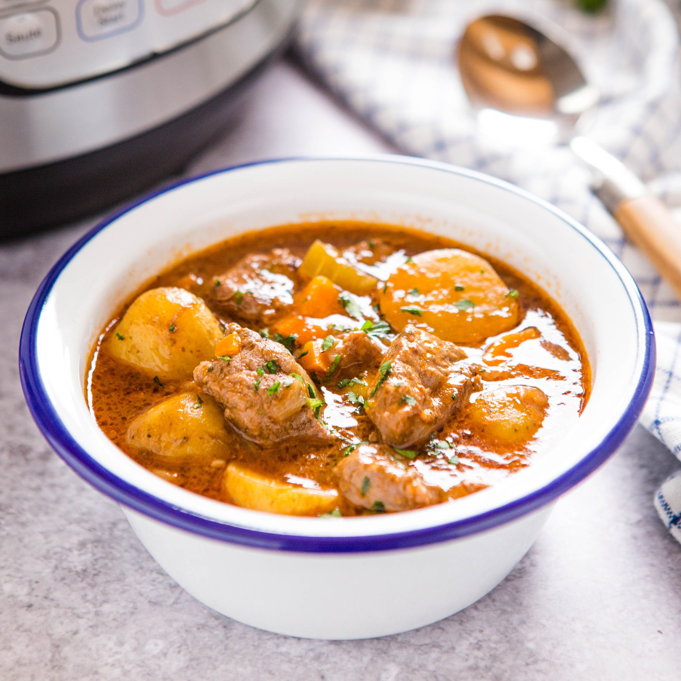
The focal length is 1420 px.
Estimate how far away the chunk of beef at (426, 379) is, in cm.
37.6
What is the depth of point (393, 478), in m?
0.353
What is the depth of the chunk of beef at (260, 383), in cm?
37.2
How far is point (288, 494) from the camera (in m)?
0.358
